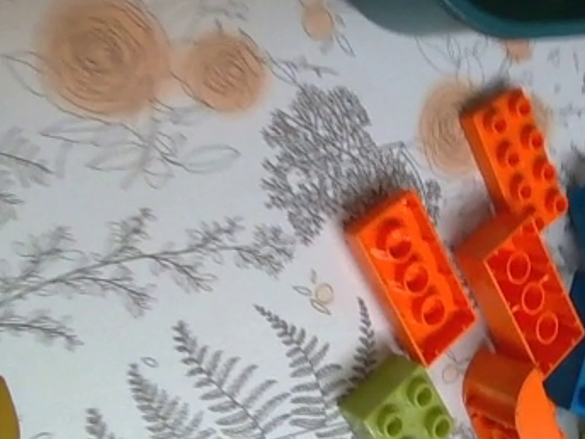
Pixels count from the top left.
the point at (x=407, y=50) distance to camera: 26.4 cm.
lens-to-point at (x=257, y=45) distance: 23.5 cm.
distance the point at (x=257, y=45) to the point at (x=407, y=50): 6.6 cm.
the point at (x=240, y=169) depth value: 23.6 cm.
